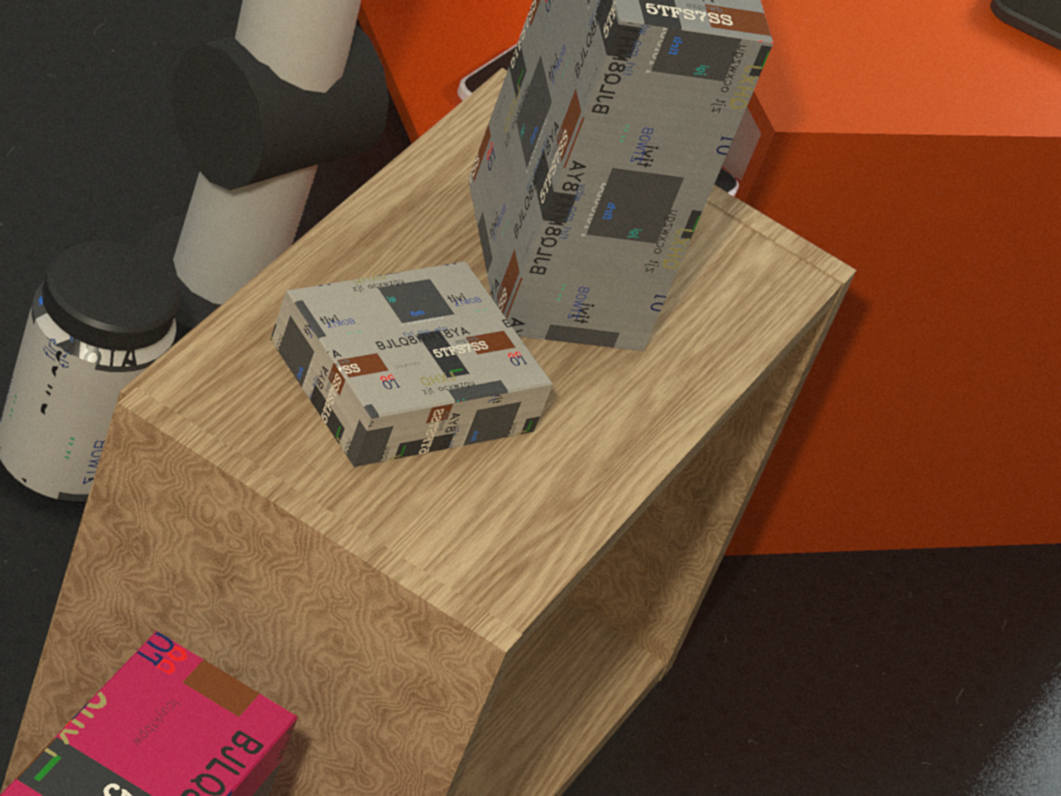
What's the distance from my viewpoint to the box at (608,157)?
approximately 1.39 meters
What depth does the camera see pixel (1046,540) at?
approximately 1.85 meters
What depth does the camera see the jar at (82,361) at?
approximately 1.61 meters
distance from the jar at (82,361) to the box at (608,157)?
approximately 0.32 meters
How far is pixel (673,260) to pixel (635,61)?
approximately 0.10 meters
